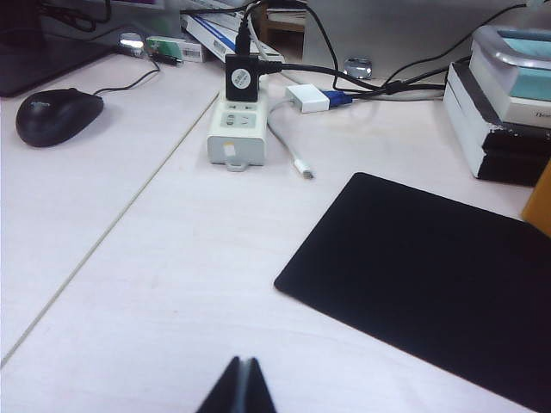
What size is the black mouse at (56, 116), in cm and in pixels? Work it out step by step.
Actual size: about 9.0 cm
Endpoints: (15, 123), (100, 110)
Size in the image = sqrt((100 - 15)^2 + (123 - 110)^2) = 86 px
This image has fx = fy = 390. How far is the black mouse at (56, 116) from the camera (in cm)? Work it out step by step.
Depth = focal length * actual size / size in the image = 390 * 9.0 / 86 = 40.8 cm
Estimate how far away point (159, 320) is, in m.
0.24
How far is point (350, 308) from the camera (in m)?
0.26
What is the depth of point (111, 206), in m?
0.33
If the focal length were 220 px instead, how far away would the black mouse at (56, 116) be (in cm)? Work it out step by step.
Depth = focal length * actual size / size in the image = 220 * 9.0 / 86 = 23.0 cm
